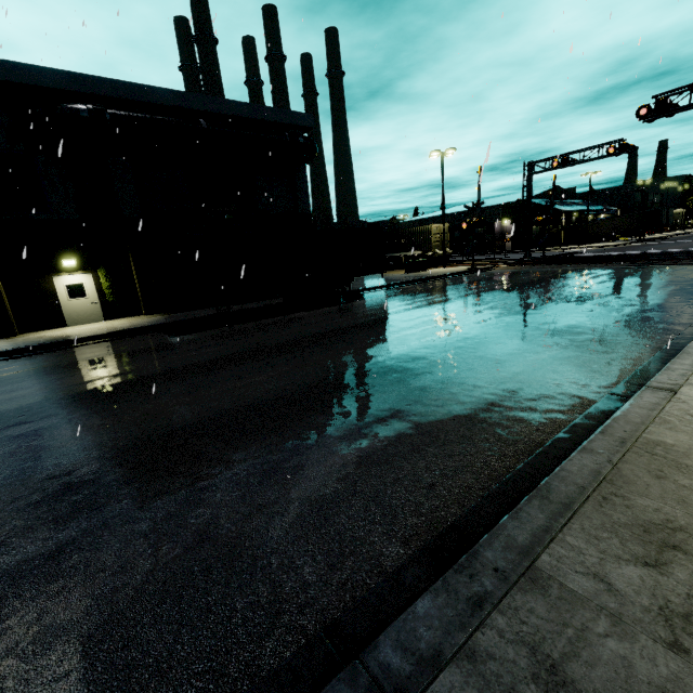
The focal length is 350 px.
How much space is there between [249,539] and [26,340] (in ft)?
53.2

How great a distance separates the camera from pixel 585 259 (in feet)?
85.7

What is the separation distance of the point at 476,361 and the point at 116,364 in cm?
958

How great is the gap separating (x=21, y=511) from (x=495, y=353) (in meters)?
7.95

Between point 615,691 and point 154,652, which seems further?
point 154,652

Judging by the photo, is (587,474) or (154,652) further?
(587,474)

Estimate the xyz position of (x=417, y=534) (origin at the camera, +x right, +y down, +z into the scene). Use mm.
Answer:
(613, 1623, 2994)

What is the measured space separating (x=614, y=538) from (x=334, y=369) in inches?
219

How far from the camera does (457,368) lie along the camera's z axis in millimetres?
6859

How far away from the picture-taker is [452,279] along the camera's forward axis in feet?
78.3

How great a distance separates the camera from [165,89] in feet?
54.8

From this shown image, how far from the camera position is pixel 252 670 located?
6.92ft

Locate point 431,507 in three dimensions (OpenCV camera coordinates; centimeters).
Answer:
(81, 153, 329)

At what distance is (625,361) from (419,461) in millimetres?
5050

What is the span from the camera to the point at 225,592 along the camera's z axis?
263 centimetres

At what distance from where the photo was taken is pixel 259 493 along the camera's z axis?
3.73 m

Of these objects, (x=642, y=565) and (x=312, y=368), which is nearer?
(x=642, y=565)

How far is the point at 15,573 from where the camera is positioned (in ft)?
9.84

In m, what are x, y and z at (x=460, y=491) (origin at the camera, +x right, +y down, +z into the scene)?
(1.14, 1.45, 3.46)

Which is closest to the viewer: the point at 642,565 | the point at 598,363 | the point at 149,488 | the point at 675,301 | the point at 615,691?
the point at 615,691

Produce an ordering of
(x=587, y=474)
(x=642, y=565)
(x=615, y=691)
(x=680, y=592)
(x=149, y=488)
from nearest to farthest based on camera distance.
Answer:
(x=615, y=691) → (x=680, y=592) → (x=642, y=565) → (x=587, y=474) → (x=149, y=488)

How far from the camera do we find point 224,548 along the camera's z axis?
3045 millimetres

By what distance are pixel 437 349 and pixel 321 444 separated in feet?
15.2
